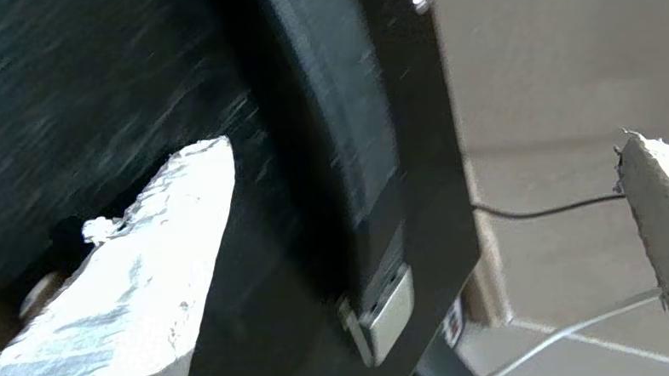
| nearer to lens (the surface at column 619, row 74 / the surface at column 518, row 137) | The surface at column 619, row 74. |
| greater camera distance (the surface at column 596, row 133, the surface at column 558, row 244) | The surface at column 558, row 244. |
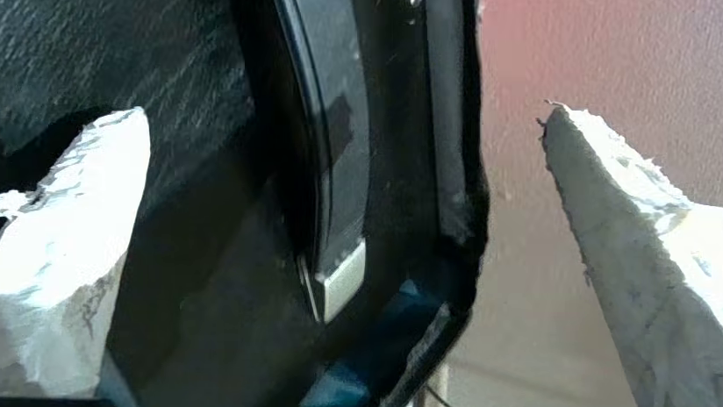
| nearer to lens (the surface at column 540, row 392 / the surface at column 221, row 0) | The surface at column 221, row 0. |
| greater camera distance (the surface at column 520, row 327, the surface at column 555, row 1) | The surface at column 520, row 327. |
